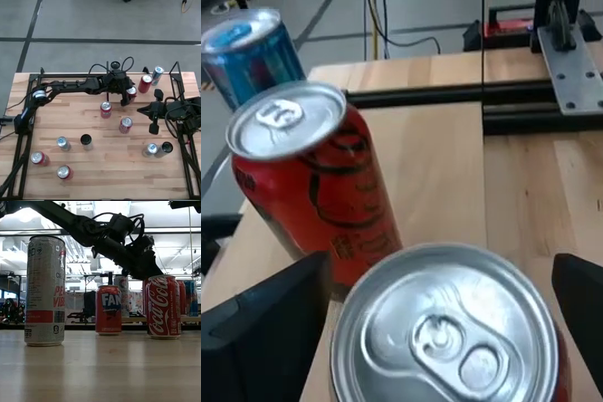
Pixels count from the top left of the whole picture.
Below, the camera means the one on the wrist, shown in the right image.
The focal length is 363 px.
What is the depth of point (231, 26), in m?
0.21
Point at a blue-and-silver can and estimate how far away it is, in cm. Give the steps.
Position in the image: (250, 50)
Edges: (206, 72), (288, 36)
Size in pixels = sqrt((288 - 206)^2 + (72 - 36)^2) = 90 px
Physical size: about 5.0 cm
Depth = focal length * physical size / size in pixels = 363 * 5.0 / 90 = 20.2 cm
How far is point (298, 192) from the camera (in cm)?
15.1
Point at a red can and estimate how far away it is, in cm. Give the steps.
Position in the image: (318, 183)
Edges: (265, 220), (371, 138)
Size in pixels = sqrt((371 - 265)^2 + (220 - 138)^2) = 134 px
Physical size: about 6.1 cm
Depth = focal length * physical size / size in pixels = 363 * 6.1 / 134 = 16.5 cm
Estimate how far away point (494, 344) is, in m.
0.08
